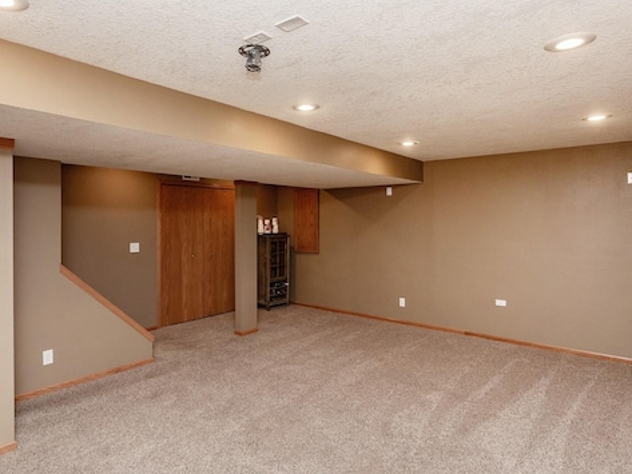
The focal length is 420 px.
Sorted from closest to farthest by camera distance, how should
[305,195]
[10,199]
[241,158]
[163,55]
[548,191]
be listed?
[163,55] → [10,199] → [241,158] → [548,191] → [305,195]

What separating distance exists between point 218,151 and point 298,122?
29.6 inches

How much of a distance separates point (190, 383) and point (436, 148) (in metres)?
3.57

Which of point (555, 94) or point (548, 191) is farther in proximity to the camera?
point (548, 191)

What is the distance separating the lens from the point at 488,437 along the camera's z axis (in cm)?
292

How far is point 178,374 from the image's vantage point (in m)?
3.89

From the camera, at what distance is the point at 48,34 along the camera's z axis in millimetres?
1826

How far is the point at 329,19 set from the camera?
1.79 metres

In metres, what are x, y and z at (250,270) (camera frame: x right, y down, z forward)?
(-0.87, 0.44, 5.42)

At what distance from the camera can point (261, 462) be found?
2.49m

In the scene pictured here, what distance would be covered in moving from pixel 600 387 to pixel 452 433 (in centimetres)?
179

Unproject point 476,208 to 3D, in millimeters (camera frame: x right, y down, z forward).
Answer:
(1995, -348, 5502)

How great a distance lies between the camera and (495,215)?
537cm

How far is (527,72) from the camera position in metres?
2.51

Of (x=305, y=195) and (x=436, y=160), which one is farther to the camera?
(x=305, y=195)

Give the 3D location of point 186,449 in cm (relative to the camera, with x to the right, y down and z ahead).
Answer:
(-84, 137, 260)

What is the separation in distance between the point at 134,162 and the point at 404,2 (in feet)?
9.37

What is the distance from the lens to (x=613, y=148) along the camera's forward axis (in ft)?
15.3

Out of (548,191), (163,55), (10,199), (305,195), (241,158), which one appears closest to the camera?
(163,55)

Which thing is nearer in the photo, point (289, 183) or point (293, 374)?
point (293, 374)

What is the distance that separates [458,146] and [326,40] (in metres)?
3.08

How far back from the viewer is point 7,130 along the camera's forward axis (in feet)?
7.53

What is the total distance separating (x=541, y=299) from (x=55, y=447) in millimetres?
4983
